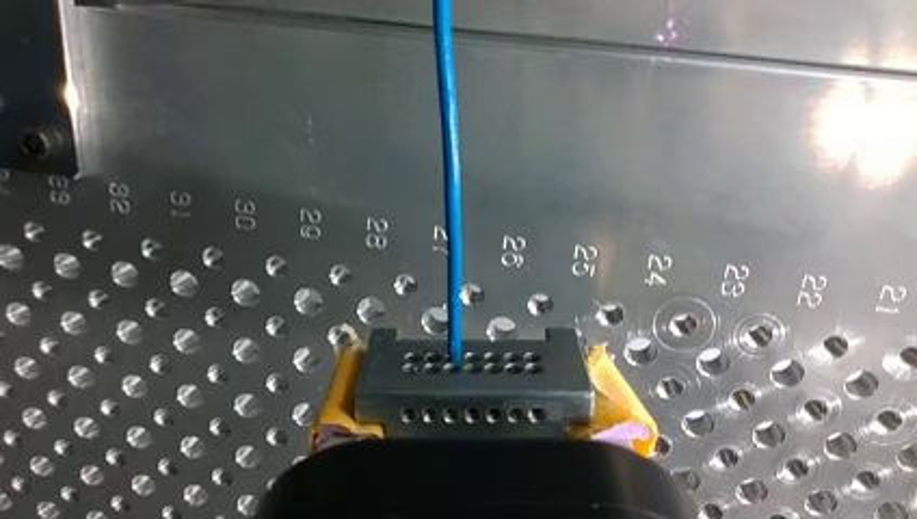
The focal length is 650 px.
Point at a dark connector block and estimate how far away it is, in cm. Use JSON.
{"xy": [513, 394], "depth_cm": 10.7}
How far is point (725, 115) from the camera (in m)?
0.16
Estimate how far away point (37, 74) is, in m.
0.18
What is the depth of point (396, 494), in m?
0.07
